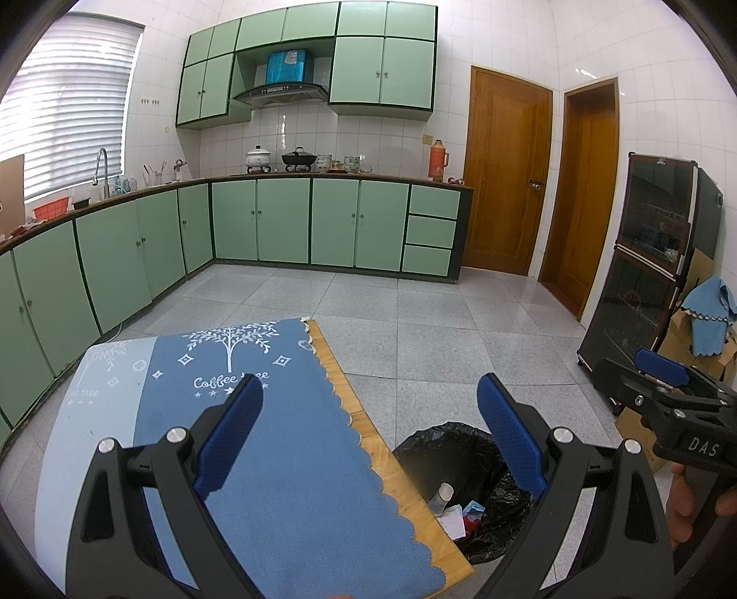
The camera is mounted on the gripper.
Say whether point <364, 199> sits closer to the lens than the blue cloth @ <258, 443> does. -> No.
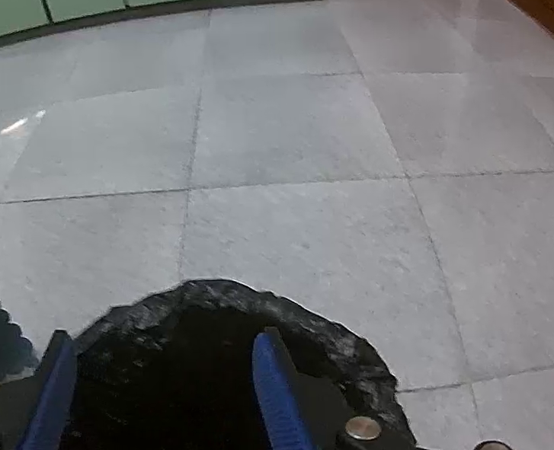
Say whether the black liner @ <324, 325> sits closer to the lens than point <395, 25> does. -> Yes.
